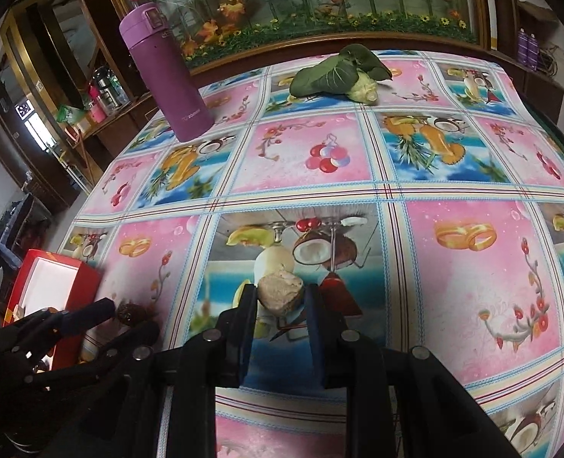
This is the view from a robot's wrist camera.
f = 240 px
Could you work out the distance between the tall purple bottle at (167, 72) and the leafy green vegetable at (339, 75)? Answer in a sentence.
The tall purple bottle at (167, 72) and the leafy green vegetable at (339, 75) are 23 centimeters apart.

If I'm looking through this camera, how far away is the leafy green vegetable at (339, 75)? Answer in a sentence.
The leafy green vegetable at (339, 75) sits 25 centimeters from the camera.

Is the tall purple bottle at (167, 72) further away from the camera than the red box at (87, 282)? Return a boolean.
True

Looking at this photo, is the spot at pixel (354, 227) farther from the camera than the spot at pixel (417, 135)? Return a boolean.
False

How far apart are the red box at (87, 282) and the spot at pixel (222, 328) in real space, point to point? Answer in a sentence.
In the real scene, the red box at (87, 282) and the spot at pixel (222, 328) are separated by 20 centimeters, point to point.

